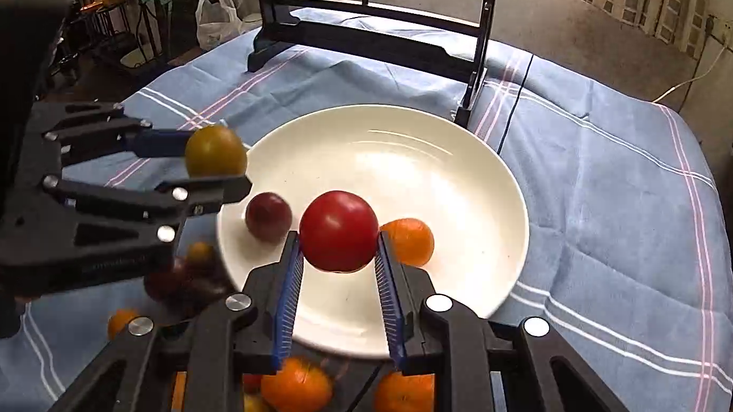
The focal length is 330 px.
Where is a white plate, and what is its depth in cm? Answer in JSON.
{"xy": [410, 162], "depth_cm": 32.4}
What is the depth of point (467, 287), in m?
0.217
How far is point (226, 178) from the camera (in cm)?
16.3
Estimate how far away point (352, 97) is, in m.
0.435
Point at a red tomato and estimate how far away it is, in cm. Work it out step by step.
Location: (338, 227)
Endpoints: (333, 271), (343, 191)
Apparent size = sqrt((343 - 333)**2 + (271 - 191)**2) = 81 px
Actual size ~ 2.9 cm
Depth = focal length * actual size / apparent size = 330 * 2.9 / 81 = 11.8 cm
